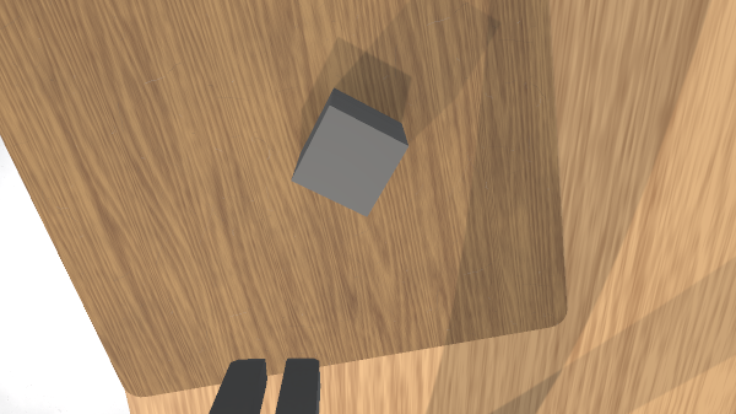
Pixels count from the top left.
How big is the gap between the gripper tips and the block, in meters?
Answer: About 0.200 m.
How far do the fingertips need to slide left or right to match up with the surface at (195, 108), in meters?
Answer: Approximately 0.093 m to the left.
Estimate the straight-line distance from the gripper tips to the surface at (282, 302). Measure in meters.
Answer: Something like 0.300 m.
Robot, how far up or down in your own frame do you need to shift to line up with the surface at (195, 108), in meters?
Answer: It's 0.002 m up.
